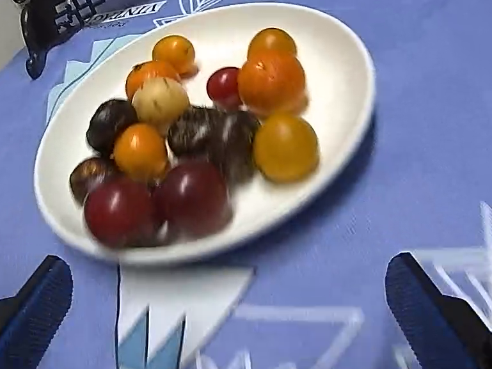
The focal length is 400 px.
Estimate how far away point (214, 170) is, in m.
0.214
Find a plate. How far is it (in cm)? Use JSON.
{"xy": [336, 59], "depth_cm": 27.4}
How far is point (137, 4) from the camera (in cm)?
56.1
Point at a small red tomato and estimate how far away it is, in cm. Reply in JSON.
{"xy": [222, 86], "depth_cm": 28.2}
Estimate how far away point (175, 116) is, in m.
0.275
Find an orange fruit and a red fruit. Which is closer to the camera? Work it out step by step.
Orange fruit: at (272, 80), depth ≈ 24.8 cm
Red fruit: at (119, 207), depth ≈ 19.2 cm
Comparison: 19.2 < 24.8
Closer: red fruit
